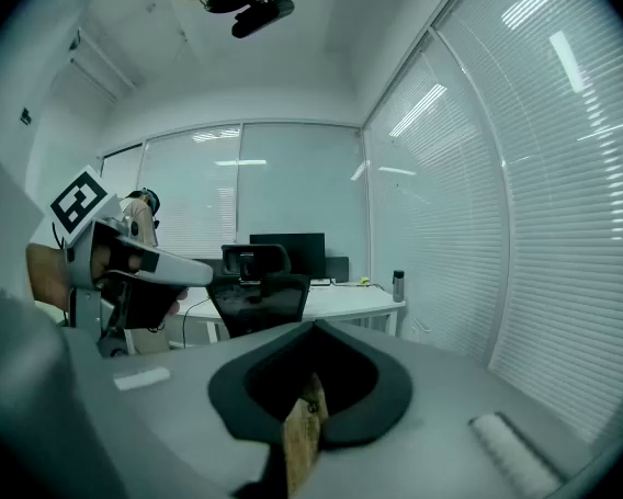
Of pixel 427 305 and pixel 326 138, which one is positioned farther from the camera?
pixel 326 138

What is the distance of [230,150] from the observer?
1.28m

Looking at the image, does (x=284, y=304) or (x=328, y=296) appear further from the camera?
(x=328, y=296)

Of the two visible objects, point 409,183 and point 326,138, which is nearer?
point 409,183

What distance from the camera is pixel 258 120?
50.01 inches

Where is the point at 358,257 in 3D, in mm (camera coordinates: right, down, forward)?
(441, 75, 1534)

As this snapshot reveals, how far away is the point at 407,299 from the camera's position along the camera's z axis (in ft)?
3.41

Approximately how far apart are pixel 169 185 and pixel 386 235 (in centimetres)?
201.2

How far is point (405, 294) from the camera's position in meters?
1.07

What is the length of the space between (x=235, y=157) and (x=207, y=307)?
124.5cm

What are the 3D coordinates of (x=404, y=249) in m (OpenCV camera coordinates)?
(0.659, 0.006, 1.085)

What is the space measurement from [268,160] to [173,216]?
1001 mm

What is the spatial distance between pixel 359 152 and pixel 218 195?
4.583 ft

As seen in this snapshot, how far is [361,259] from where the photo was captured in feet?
5.05

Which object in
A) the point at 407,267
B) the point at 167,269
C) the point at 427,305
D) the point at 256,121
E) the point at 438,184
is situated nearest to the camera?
the point at 167,269

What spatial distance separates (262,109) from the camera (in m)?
1.28

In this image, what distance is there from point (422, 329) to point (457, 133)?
3.701 ft

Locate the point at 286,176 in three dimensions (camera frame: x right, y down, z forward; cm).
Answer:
(-22.6, -65.8, 139.7)

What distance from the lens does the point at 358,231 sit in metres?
1.52

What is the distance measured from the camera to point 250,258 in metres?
0.64

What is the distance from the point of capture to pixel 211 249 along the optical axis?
1328 mm

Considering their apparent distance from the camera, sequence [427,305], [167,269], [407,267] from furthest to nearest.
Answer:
[407,267], [427,305], [167,269]

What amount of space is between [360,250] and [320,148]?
1.05 m
